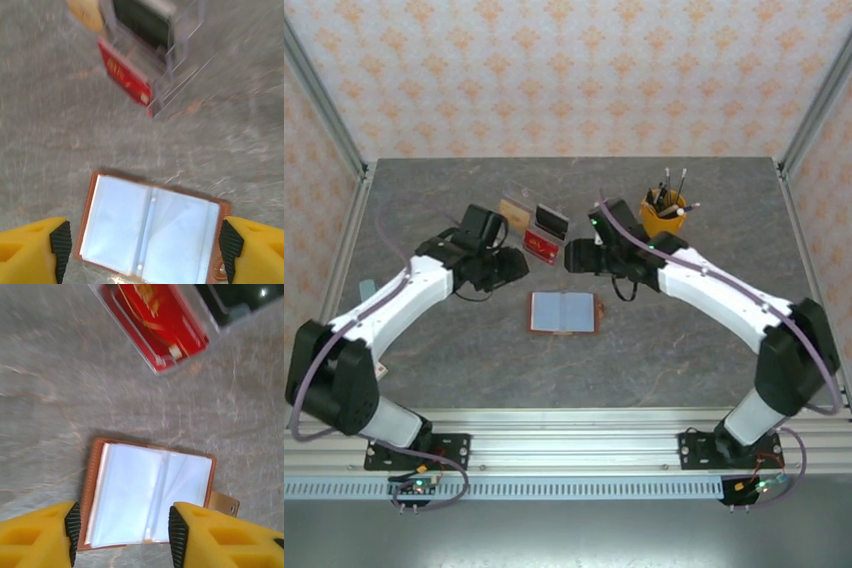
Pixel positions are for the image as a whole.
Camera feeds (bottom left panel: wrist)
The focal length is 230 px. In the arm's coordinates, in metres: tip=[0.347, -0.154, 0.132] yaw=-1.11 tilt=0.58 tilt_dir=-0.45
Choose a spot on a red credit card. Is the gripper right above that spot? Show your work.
Red credit card: at (162, 316)
Spot straight below the gripper: (61, 453)
Offset right in the image ≈ 0.080 m
Offset up in the image ≈ 0.113 m
Image right, in the arm's axes = (cos(yaw), sin(yaw)) = (cos(-1.11), sin(-1.11)) = (0.445, -0.896)
Image up, in the arm's axes = (-sin(yaw), cos(yaw)) = (0.896, 0.445)
Move = offset right · image right + offset up · image up = 0.080 · (0.445, -0.896) + 0.113 · (0.896, 0.445) = (0.137, -0.021) m
Target = tip + move = (0.347, -0.154) + (0.137, -0.021) = (0.484, -0.175) m
Length of the move = √(0.137² + (-0.021)²) = 0.139 m
Lined up (within 0.02 m)? 0.139 ≥ 0.02, so no
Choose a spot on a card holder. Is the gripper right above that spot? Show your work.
Card holder: at (148, 500)
Spot straight below the gripper: (61, 453)
Offset right in the image ≈ 0.081 m
Offset up in the image ≈ -0.055 m
Image right, in the arm's axes = (cos(yaw), sin(yaw)) = (cos(-1.11), sin(-1.11)) = (0.445, -0.896)
Image up, in the arm's axes = (-sin(yaw), cos(yaw)) = (0.896, 0.445)
Move = offset right · image right + offset up · image up = 0.081 · (0.445, -0.896) + (-0.055) · (0.896, 0.445) = (-0.013, -0.097) m
Target = tip + move = (0.347, -0.154) + (-0.013, -0.097) = (0.334, -0.251) m
Length of the move = √((-0.013)² + (-0.097)²) = 0.098 m
Lined up (within 0.02 m)? 0.098 ≥ 0.02, so no
